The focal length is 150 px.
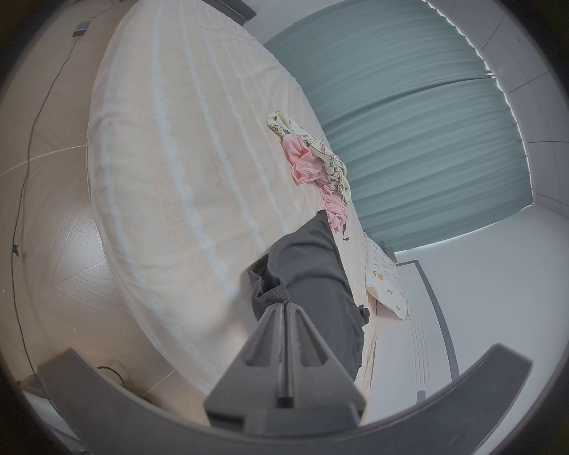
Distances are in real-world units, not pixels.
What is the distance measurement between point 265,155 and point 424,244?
1964mm

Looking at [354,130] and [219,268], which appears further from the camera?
[354,130]

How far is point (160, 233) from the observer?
4.53 inches

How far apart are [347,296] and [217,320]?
0.413 m

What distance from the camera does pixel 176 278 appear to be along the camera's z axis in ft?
0.385

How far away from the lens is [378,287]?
2.510ft

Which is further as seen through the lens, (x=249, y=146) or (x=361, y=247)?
(x=361, y=247)

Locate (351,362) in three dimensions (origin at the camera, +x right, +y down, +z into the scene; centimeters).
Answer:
(20.9, 41.4, 35.2)

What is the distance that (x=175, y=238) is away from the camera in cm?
12.5

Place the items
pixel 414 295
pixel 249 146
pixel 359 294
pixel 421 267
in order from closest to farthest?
1. pixel 249 146
2. pixel 359 294
3. pixel 414 295
4. pixel 421 267

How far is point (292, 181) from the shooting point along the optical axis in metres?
0.360

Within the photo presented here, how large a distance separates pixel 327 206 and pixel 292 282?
35.3 centimetres

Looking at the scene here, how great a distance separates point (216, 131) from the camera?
0.194m

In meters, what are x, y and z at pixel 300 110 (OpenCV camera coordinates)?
(0.092, -0.641, 0.713)

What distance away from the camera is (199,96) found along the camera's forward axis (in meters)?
0.176

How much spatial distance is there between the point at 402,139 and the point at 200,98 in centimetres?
174.7

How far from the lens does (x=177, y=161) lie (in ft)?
0.456

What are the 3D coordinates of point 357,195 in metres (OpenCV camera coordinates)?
(0.805, -0.353, 1.560)

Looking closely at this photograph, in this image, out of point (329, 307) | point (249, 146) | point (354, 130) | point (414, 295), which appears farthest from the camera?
point (354, 130)

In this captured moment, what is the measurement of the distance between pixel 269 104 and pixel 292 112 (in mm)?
219

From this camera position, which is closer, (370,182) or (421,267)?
(421,267)

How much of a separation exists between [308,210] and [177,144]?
311 millimetres

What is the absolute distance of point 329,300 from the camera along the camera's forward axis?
330mm
